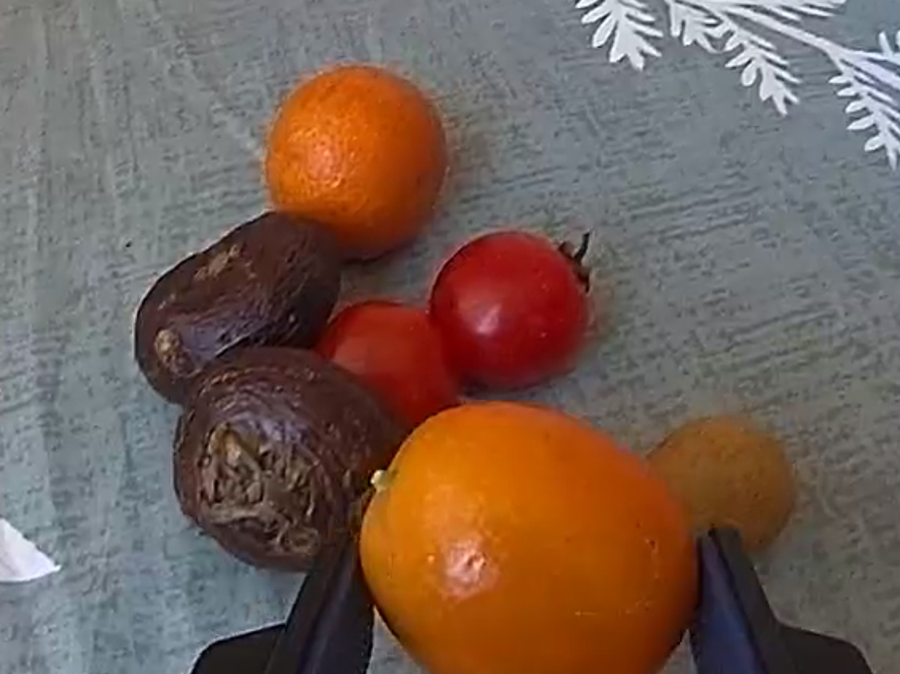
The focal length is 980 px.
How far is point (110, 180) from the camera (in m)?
0.215
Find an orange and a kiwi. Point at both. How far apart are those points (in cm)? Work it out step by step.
Orange: pixel (526, 558), depth ≈ 10.2 cm
Kiwi: pixel (262, 284), depth ≈ 16.2 cm
Difference in the image plane ≈ 5.4 cm
Depth difference = 16.2 − 10.2 = 6.0 cm
Straight-line distance = √(difference in the image plane² + depth difference²) = √(5.4² + 6.0²) = 8.1 cm
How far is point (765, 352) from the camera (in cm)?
19.8
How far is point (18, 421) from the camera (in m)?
0.171
